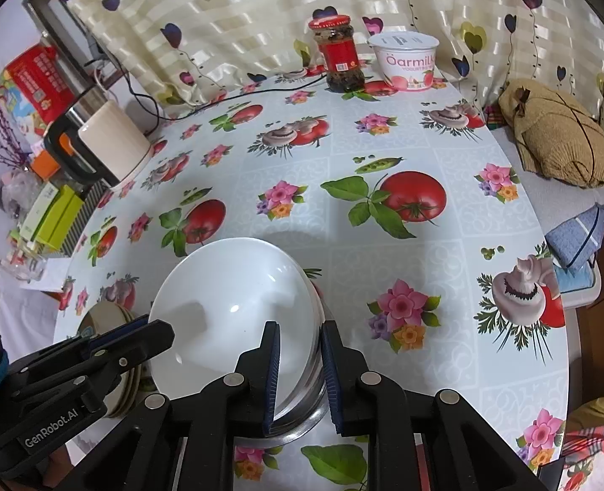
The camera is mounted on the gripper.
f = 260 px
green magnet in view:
No.
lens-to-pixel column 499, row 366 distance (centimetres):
14
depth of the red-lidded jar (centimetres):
32
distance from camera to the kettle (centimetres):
39
